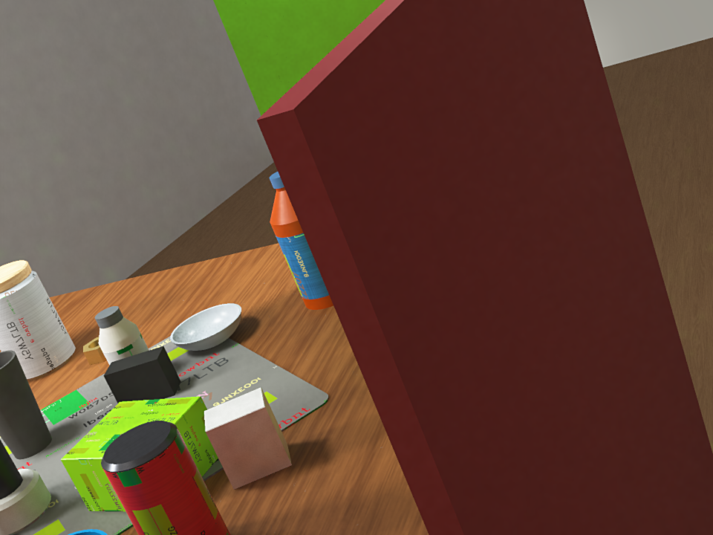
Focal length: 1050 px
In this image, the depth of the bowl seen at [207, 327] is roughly 4.4 feet.
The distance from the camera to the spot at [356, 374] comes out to 3.6 feet.
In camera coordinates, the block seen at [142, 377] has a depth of 3.9 feet.
